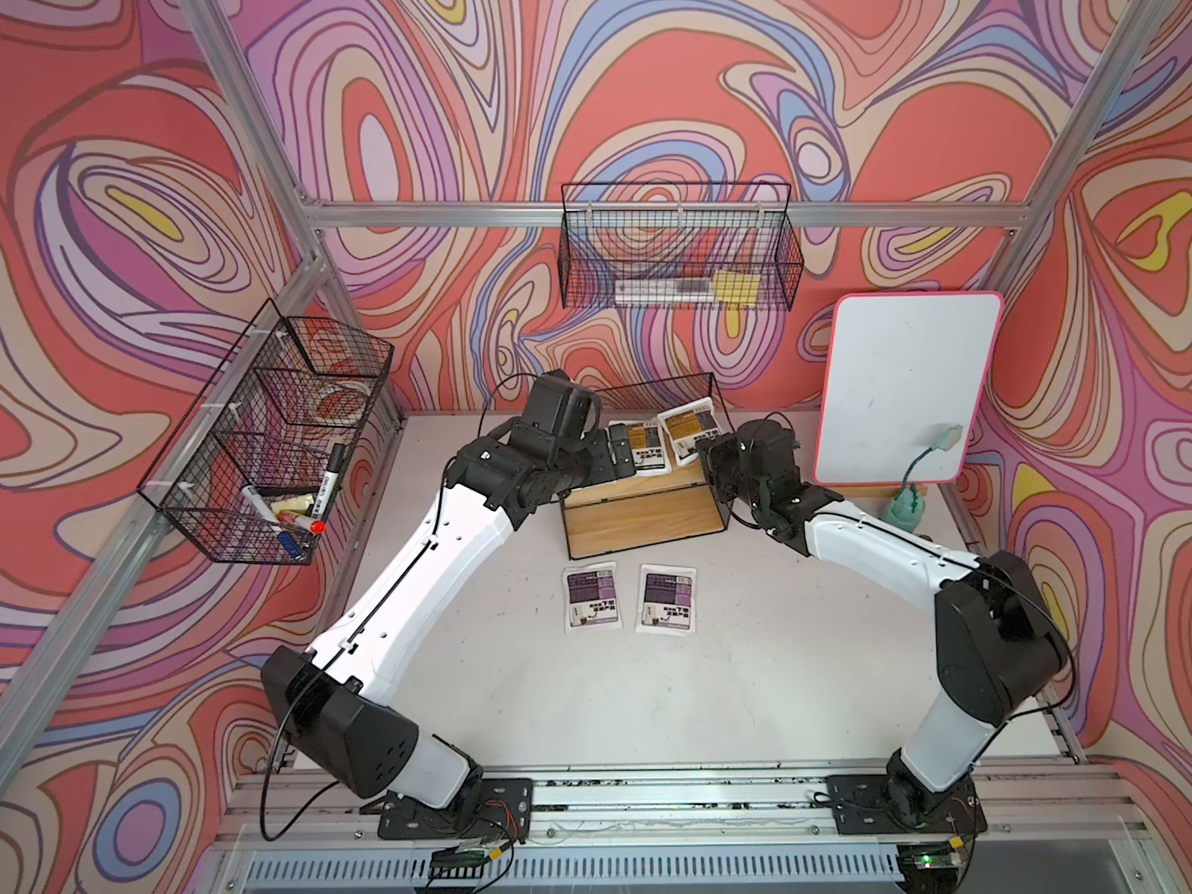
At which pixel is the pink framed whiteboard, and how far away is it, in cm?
(891, 384), 96.3 cm
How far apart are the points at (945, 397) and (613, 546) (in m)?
0.647
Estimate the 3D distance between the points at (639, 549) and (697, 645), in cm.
20.2
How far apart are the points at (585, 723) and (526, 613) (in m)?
0.201
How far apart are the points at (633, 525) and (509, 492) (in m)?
0.555
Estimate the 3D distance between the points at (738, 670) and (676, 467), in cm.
33.5
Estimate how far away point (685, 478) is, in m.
0.919
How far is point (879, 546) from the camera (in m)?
0.566
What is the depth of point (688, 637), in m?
0.903
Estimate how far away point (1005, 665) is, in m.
0.472
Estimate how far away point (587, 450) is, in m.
0.672
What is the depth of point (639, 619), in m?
0.919
